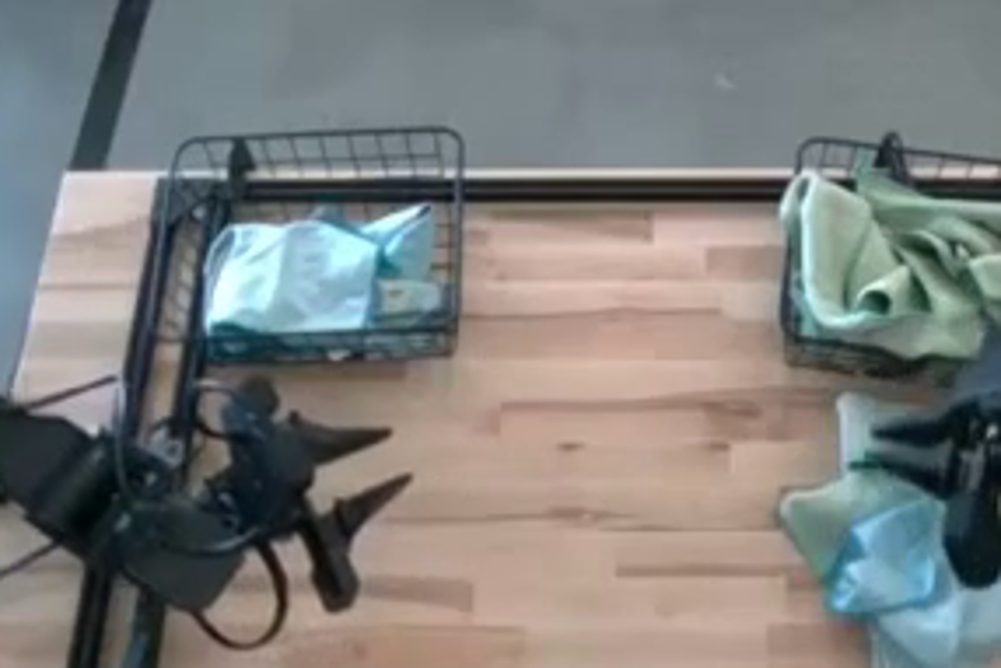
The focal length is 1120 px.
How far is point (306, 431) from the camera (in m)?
0.823
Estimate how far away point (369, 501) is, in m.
0.827
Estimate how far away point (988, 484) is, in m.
0.709
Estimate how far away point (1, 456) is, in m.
0.728
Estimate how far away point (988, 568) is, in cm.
67.3
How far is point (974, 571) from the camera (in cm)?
67.9
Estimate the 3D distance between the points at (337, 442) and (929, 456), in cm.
42.9
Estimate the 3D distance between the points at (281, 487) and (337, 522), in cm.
7.4
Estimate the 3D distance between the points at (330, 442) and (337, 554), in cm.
9.5
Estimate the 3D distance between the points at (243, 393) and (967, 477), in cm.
51.4
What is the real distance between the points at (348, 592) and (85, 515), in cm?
18.0
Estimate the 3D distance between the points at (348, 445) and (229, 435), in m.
0.115
